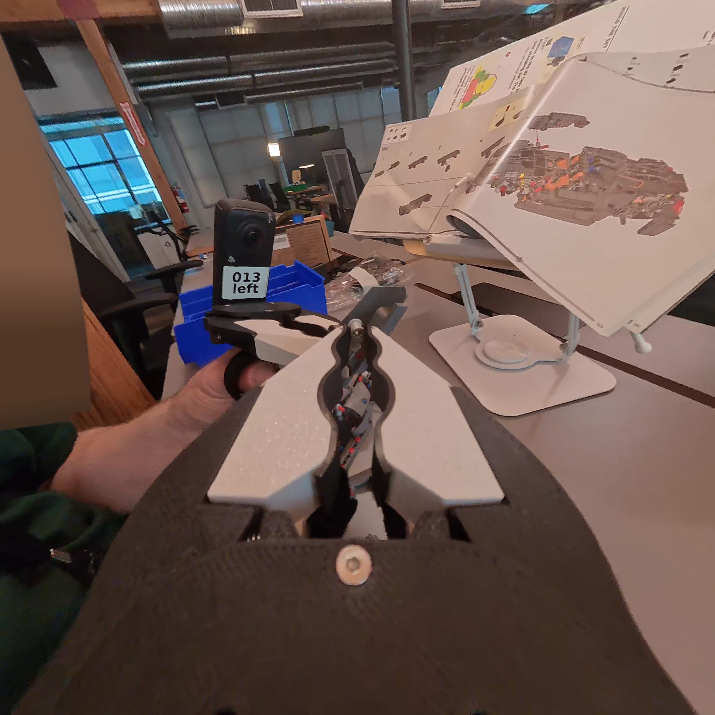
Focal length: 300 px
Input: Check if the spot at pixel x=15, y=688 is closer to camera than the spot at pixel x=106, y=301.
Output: Yep
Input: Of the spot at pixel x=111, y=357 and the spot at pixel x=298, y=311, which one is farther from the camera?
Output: The spot at pixel x=111, y=357
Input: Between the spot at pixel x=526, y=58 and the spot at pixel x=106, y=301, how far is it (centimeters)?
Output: About 135.6 centimeters
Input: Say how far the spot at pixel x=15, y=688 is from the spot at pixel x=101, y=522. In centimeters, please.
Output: About 11.6 centimeters
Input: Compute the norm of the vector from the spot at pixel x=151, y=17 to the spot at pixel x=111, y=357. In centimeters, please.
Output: About 519.7 centimeters
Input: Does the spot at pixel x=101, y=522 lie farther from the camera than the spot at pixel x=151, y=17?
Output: Nope
